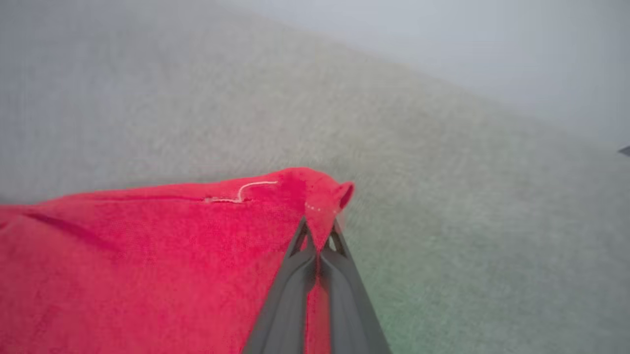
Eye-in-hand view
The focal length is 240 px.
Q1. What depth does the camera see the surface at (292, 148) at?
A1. About 19.0 cm.

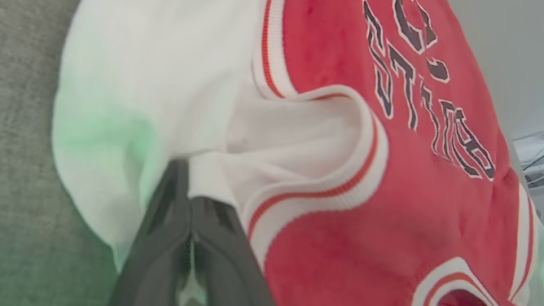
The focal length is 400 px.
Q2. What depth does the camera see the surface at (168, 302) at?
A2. About 6.5 cm.

